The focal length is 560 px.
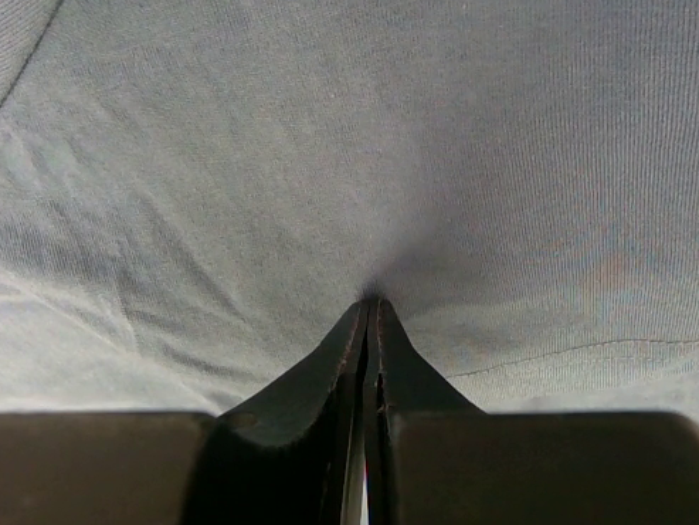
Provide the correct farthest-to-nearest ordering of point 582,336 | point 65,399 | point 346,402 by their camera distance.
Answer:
point 65,399
point 582,336
point 346,402

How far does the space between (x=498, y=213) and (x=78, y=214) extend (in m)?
0.108

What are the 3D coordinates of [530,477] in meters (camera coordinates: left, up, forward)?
(-0.010, -0.012, 0.031)

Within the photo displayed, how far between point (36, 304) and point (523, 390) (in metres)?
0.148

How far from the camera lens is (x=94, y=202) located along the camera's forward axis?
148 millimetres

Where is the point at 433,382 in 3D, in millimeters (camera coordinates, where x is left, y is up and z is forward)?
(-13, -19, 90)

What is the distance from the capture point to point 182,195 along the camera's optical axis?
0.458 feet

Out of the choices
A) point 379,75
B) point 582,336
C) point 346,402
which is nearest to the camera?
point 346,402

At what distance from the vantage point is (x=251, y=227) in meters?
0.143

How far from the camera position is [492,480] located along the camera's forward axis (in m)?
0.031

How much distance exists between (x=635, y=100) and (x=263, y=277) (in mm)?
100

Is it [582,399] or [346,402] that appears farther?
[582,399]

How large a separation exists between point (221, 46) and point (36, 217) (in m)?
0.076

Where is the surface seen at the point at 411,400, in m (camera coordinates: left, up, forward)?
(-0.009, -0.020, 0.082)

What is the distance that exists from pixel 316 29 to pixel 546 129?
52 mm

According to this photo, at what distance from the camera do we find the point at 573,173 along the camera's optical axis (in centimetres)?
11.9

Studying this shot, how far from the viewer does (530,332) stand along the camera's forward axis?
149 millimetres

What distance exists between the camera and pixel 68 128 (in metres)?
0.137

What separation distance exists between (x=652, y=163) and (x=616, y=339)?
0.052m

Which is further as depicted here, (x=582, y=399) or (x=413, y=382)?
(x=582, y=399)

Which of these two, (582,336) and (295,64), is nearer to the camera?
(295,64)

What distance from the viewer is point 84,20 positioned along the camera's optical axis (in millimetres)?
121

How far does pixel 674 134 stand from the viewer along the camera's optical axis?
110 millimetres
